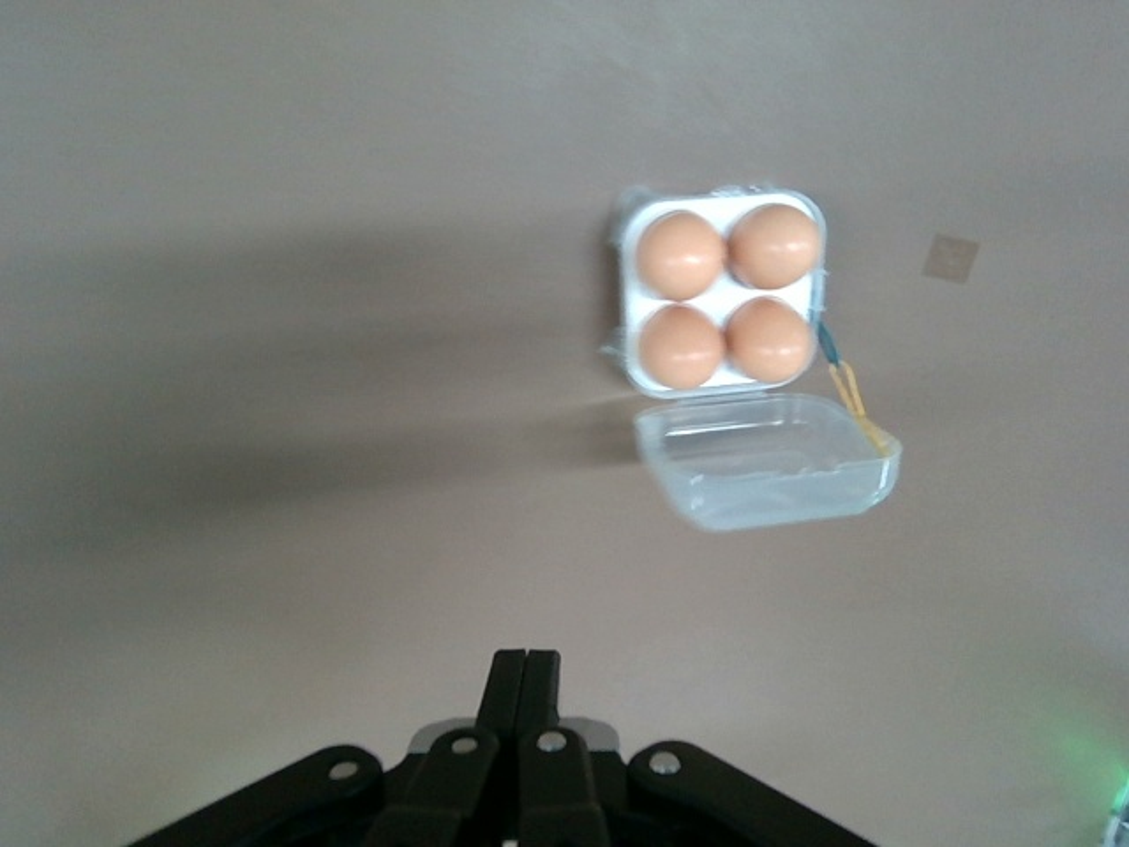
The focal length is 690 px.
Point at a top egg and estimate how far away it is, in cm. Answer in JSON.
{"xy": [680, 256], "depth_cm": 31.2}
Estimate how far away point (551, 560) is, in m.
0.431
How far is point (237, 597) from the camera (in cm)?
41.2
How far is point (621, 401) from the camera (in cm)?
39.4
